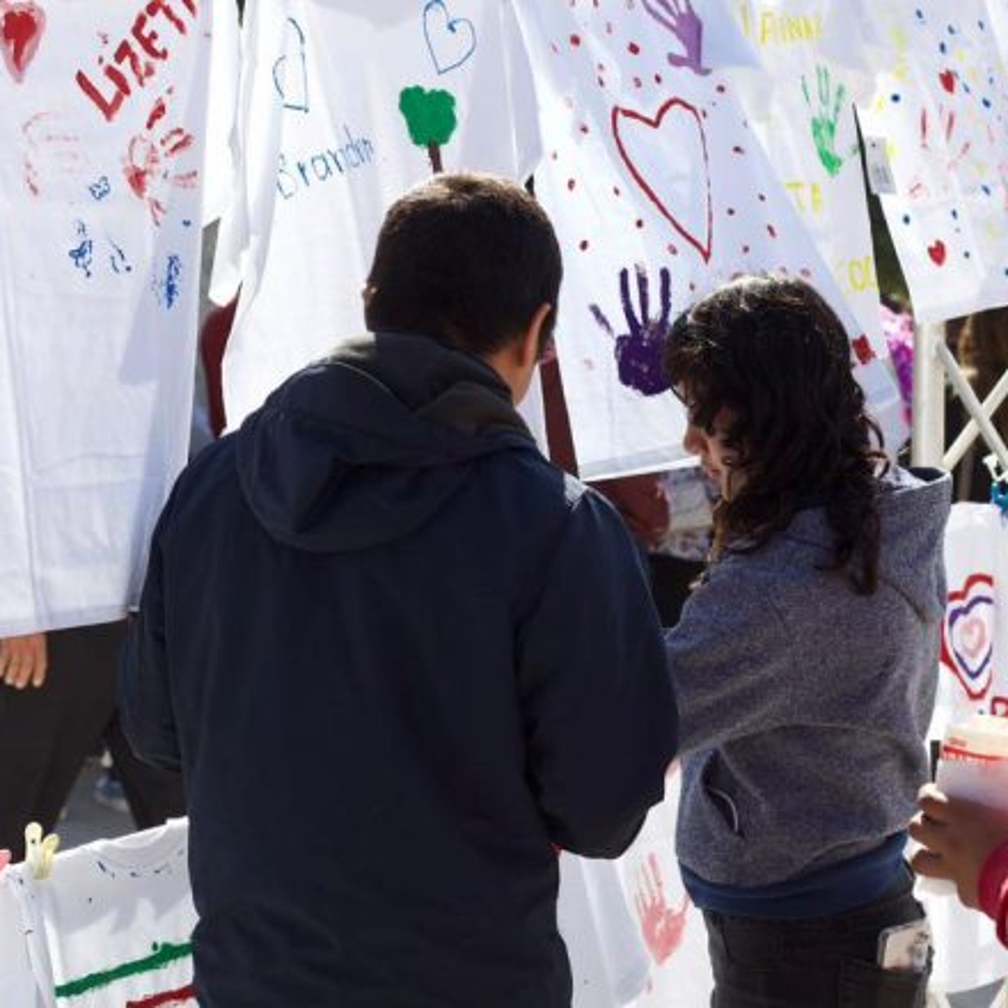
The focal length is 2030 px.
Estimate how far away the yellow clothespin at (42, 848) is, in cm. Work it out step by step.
Edges: (36, 823), (34, 880)
Physical span ≈ 8.2 cm
Span in pixels = √((36 − 34)² + (880 − 823)²) = 57 px
Depth = focal length × physical span / span in pixels = 2030 × 8.2 / 57 = 292.0 cm
